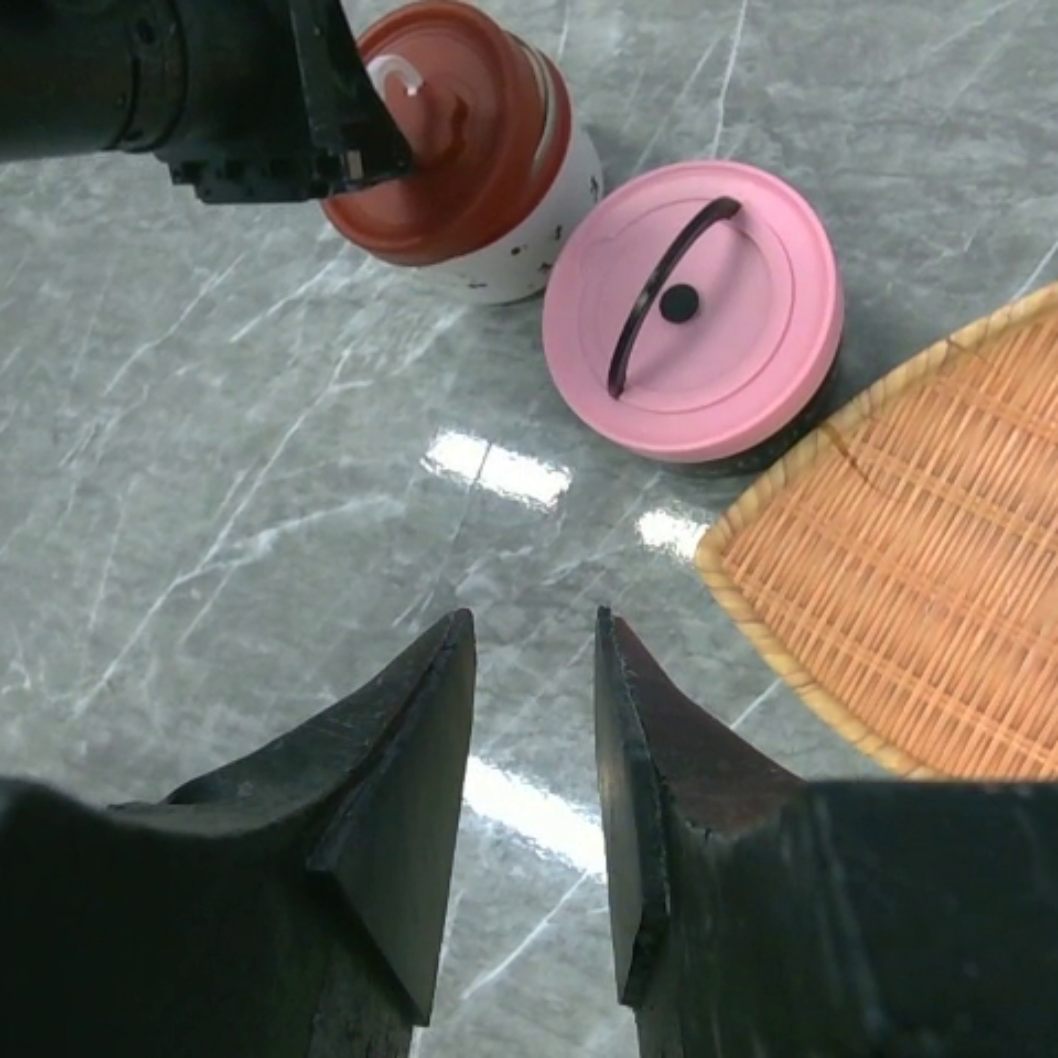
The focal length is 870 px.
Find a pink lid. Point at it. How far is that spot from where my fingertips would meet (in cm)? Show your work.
Where the fingertips would meet: at (529, 632), depth ~ 14.9 cm
Pink lid: at (732, 351), depth ~ 33.9 cm
Ahead = object depth - fingertip depth = 33.9 - 14.9 = 19.0 cm
Right of the fingertips ~ 7.3 cm
Down from the fingertips ~ -8.6 cm
Distance = sqrt(ahead**2 + right**2 + down**2) = sqrt(19.0**2 + 7.3**2 + (-8.6)**2) = 22.1 cm
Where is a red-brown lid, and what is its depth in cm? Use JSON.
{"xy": [472, 122], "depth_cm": 37.1}
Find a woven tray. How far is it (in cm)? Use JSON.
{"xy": [992, 567], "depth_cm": 35.7}
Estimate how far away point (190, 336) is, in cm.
54.2
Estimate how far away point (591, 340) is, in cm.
36.4
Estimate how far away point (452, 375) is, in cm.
47.0
